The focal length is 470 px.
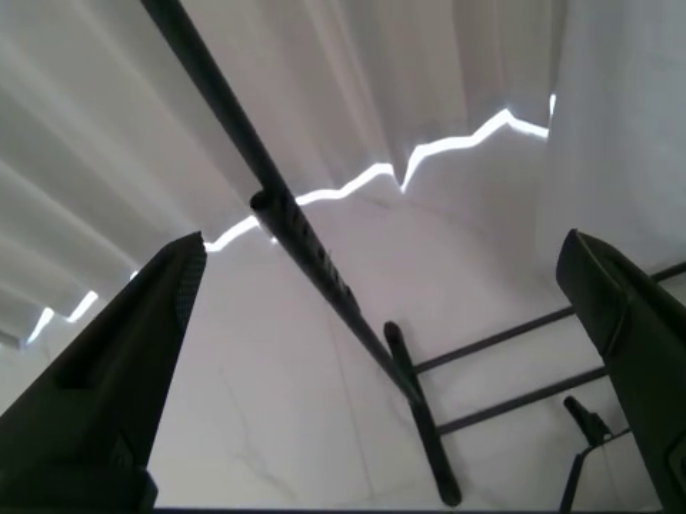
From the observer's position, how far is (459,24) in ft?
3.460

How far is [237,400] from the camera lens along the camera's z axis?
114.2 cm

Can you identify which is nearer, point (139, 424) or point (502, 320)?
point (139, 424)

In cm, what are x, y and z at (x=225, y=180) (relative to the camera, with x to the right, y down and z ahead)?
(-30.5, -19.8, 120.7)

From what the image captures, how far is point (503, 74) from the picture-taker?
121.8 cm

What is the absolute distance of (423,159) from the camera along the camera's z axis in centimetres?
134.7

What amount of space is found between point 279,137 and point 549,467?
960mm

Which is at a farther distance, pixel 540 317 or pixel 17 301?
pixel 17 301

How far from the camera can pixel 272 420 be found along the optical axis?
3.570 ft

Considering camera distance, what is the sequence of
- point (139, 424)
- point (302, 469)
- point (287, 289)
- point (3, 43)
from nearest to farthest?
point (139, 424)
point (3, 43)
point (302, 469)
point (287, 289)

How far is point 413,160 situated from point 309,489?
2.927 feet

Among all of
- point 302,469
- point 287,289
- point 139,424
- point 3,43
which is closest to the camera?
point 139,424

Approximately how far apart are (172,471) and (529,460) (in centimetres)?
79.9

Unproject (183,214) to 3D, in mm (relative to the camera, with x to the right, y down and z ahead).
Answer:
(-452, -119, 1321)

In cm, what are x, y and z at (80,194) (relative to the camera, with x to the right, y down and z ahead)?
(-64.2, -15.2, 113.4)

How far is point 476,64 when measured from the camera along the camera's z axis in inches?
45.73

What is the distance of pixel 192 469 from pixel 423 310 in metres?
0.662

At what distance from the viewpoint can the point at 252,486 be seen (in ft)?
3.345

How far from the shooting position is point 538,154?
4.036 ft

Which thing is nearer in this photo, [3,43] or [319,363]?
[3,43]

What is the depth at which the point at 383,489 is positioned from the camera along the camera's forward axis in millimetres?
938

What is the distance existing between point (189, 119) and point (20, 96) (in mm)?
323

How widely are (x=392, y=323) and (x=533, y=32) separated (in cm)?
75.6
